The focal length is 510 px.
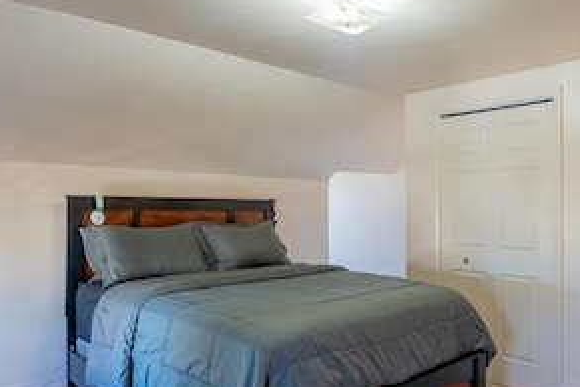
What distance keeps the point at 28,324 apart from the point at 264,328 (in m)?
2.00

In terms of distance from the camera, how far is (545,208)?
9.90 ft

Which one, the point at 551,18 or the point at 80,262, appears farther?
the point at 80,262

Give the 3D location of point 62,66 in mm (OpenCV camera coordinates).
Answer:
(-1107, -635, 2805)

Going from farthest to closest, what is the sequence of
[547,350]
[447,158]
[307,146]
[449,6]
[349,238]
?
[349,238] > [307,146] > [447,158] > [547,350] > [449,6]

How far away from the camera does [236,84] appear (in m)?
3.29

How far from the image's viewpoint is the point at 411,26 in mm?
2395

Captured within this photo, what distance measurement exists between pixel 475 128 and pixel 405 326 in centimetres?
169

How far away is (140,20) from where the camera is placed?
2524mm

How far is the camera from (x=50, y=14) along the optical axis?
8.21 feet

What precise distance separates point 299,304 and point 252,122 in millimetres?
1699

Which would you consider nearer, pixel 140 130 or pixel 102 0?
pixel 102 0

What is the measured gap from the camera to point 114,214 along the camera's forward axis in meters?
3.62

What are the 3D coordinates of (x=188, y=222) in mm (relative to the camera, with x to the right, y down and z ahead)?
(-695, 212, 3881)

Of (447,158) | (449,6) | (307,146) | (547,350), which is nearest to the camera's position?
(449,6)

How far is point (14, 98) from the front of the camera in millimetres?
2912

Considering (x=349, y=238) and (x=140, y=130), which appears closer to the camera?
(x=140, y=130)

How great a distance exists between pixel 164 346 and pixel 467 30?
2.00 m

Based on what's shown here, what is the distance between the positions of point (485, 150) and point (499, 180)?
0.23 m

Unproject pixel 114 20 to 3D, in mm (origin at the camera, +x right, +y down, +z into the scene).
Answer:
(-779, -795, 2542)

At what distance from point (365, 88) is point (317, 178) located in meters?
1.26

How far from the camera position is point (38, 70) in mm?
2794

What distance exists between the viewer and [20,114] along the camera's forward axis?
9.91ft
